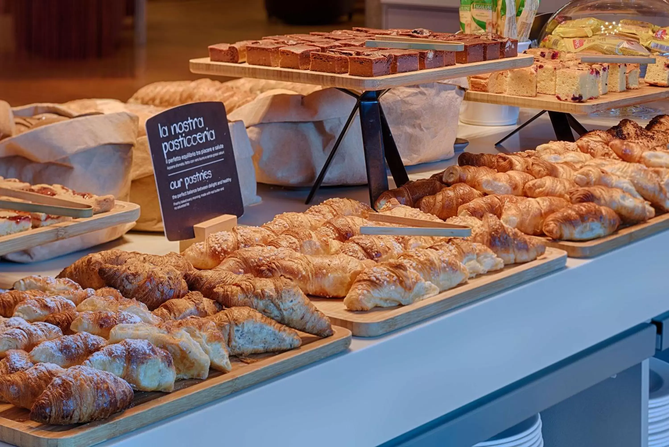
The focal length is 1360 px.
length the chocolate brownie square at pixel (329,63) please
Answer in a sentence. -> In real life, the chocolate brownie square at pixel (329,63) is about 0.06 m long.
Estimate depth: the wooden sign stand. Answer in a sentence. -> The wooden sign stand sits 1.80 m from the camera.
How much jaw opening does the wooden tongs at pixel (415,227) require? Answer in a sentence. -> The width of the wooden tongs at pixel (415,227) is 0.02 m.
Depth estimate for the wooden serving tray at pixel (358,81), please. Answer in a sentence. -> From the viewpoint of this photo, the wooden serving tray at pixel (358,81) is 1.99 m away.
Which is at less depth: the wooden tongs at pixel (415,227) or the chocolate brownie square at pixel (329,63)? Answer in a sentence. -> Looking at the wooden tongs at pixel (415,227) and the chocolate brownie square at pixel (329,63), what sits nearer the lens is the wooden tongs.
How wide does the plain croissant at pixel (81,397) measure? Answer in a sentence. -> A gripper closing on the plain croissant at pixel (81,397) needs an opening of about 0.05 m.
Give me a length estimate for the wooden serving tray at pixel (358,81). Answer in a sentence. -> Measured end to end, the wooden serving tray at pixel (358,81) is approximately 0.53 m.
